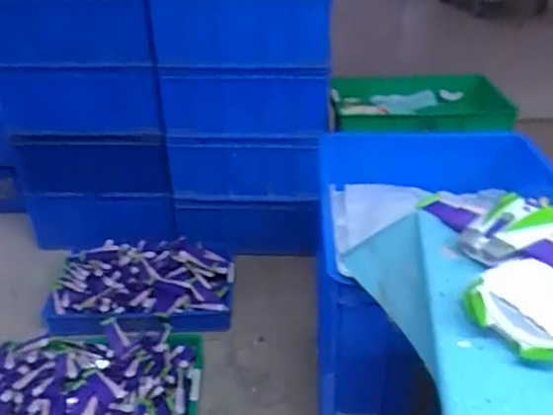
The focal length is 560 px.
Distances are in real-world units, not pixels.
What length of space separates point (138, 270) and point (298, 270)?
1.752 feet

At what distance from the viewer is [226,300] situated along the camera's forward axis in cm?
156.9

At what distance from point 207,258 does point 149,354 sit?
1.250ft

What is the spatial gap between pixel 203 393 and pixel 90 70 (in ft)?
3.045

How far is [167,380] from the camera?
134.2 centimetres

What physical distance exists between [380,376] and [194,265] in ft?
2.645

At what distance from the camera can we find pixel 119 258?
1.683 m

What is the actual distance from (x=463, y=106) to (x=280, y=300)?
34.59 inches

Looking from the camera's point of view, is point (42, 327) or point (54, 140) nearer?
point (42, 327)

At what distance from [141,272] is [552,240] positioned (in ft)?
3.991

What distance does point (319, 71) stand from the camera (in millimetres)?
1711

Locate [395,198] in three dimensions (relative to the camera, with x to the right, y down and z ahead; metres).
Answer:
(0.277, -0.022, 1.309)

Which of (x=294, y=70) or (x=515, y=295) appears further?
(x=294, y=70)

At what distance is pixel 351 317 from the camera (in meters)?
0.916

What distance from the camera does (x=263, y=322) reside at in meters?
1.576

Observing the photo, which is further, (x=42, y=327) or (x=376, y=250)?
(x=42, y=327)

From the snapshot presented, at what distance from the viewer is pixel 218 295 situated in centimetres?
157.5

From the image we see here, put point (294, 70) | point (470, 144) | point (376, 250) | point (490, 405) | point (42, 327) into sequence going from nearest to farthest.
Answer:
1. point (490, 405)
2. point (376, 250)
3. point (470, 144)
4. point (42, 327)
5. point (294, 70)

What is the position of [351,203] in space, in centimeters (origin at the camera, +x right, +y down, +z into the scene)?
(18.0, -1.1, 135.7)

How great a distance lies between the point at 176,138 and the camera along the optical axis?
165.4 cm

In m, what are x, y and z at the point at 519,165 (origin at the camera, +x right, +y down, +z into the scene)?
(0.573, -0.099, 1.326)

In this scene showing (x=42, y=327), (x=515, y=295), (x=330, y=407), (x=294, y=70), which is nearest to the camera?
(x=515, y=295)

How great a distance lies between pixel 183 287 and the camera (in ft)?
5.225
